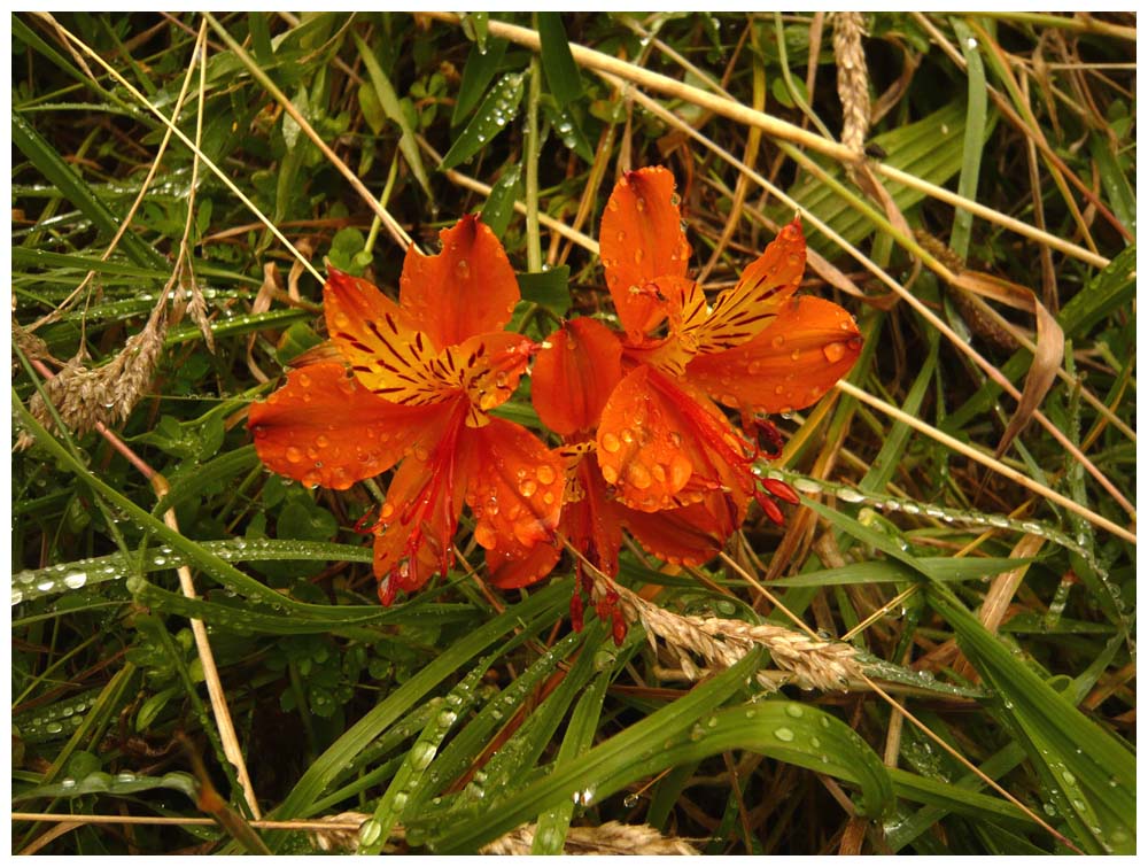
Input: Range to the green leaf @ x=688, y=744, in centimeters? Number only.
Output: 21
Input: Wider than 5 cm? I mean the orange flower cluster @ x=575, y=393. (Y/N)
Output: Y
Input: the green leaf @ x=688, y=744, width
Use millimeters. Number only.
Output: 11
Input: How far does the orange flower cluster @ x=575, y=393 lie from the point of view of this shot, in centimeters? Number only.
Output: 19
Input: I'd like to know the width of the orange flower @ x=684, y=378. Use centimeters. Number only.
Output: 6
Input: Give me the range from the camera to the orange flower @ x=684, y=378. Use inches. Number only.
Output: 8
